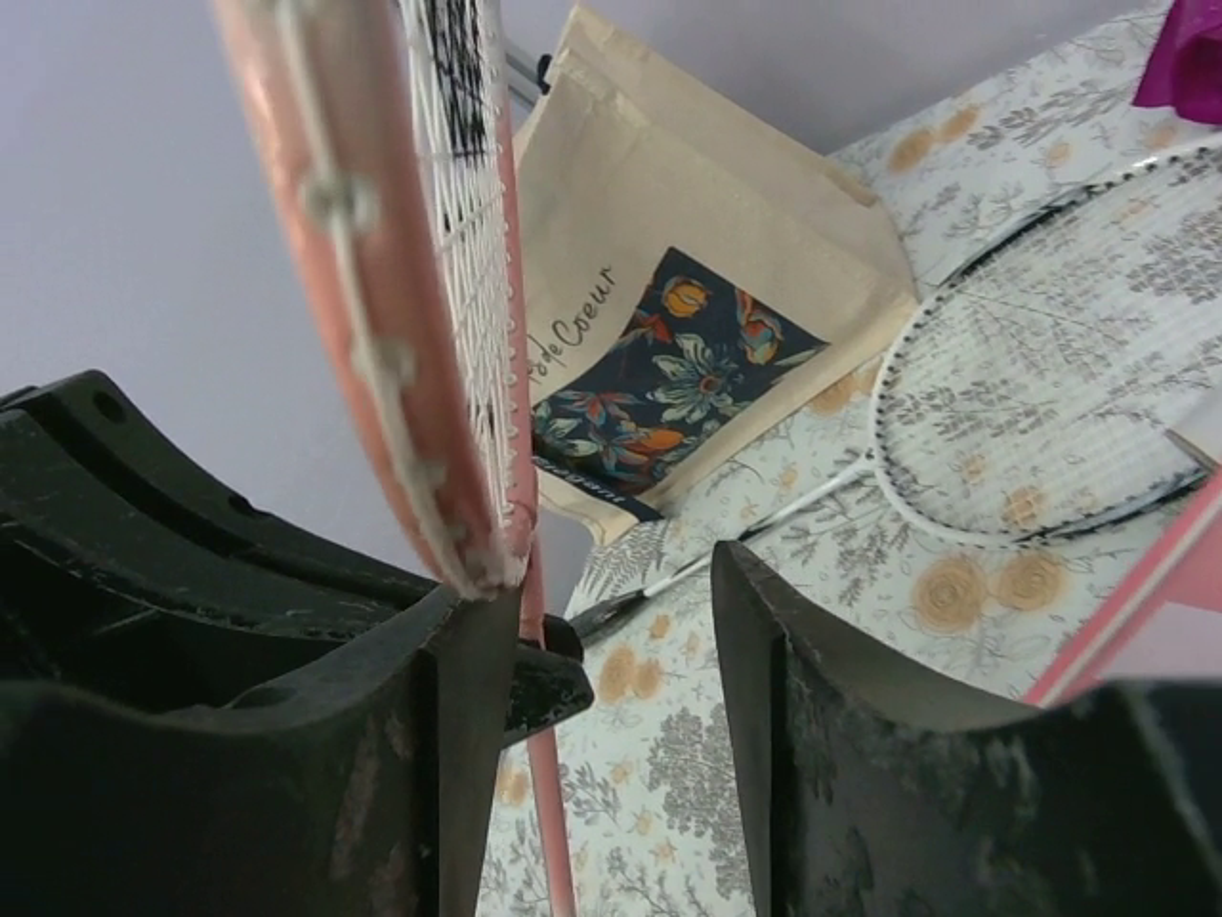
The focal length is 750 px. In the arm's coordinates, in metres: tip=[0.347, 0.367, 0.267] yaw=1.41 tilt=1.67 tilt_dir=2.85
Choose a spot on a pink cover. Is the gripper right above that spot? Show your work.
Pink cover: pixel (1180, 77)
Where the gripper would land: (1215, 864)
Offset right in the image ~ 0.176 m (as if seen from straight overhead; perspective puts the point's pixel left of the landing spot)
Offset up in the image ~ 0.271 m
Image right, in the arm's axes = (cos(yaw), sin(yaw)) = (cos(1.41), sin(1.41)) = (0.160, 0.987)
Image up, in the arm's axes = (-sin(yaw), cos(yaw)) = (-0.987, 0.160)
Move = offset right * image right + offset up * image up = 0.176 * (0.160, 0.987) + 0.271 * (-0.987, 0.160) = (-0.239, 0.217) m
Goal = tip + move = (0.347, 0.367) + (-0.239, 0.217) = (0.108, 0.584) m
Distance to move = sqrt((-0.239)**2 + 0.217**2) = 0.323 m
Lined up (within 0.02 m)? 0.323 >= 0.02, so no
